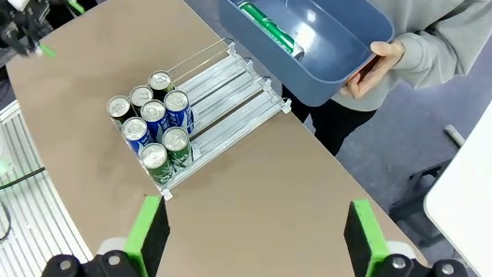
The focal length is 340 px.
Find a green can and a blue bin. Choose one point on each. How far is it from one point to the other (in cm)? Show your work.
Green can: at (175, 138), depth ≈ 64.6 cm
Blue bin: at (336, 24), depth ≈ 67.5 cm
Offset across the image ≈ 40.2 cm
Depth offset = 67.5 − 64.6 = 2.9 cm
Straight-line distance = √(offset across the image² + depth offset²) = √(40.2² + 2.9²) = 40.3 cm
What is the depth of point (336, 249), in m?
0.69
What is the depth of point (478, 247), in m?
0.70
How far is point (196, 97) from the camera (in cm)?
84.7
